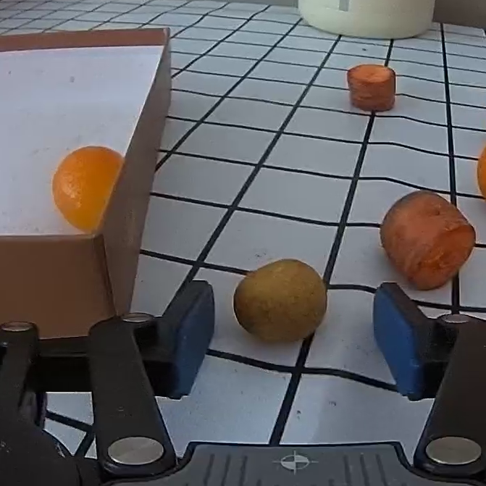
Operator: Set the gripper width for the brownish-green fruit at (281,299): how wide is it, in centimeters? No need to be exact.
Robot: ~3 cm
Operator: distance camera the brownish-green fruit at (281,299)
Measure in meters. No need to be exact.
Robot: ~0.15 m
